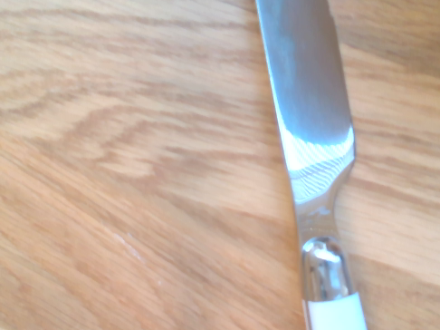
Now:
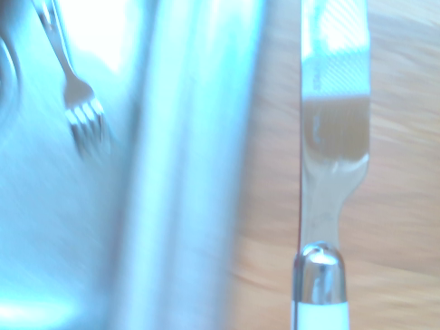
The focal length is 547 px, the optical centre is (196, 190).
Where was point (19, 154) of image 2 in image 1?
out of view
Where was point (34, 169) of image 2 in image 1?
out of view
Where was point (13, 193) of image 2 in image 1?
out of view
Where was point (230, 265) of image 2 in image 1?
out of view
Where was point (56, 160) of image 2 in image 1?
out of view
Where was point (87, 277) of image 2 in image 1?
out of view
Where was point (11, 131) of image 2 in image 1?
out of view
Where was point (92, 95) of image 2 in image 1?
out of view
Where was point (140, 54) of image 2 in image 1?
out of view
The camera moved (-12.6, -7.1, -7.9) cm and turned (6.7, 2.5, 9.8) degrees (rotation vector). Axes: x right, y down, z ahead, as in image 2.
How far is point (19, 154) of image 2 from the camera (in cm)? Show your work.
Match in image 1: out of view, so can't triangulate
Estimated depth ~ 41.7 cm
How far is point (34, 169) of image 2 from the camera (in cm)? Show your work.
Match in image 1: out of view, so can't triangulate
Estimated depth ~ 41.6 cm
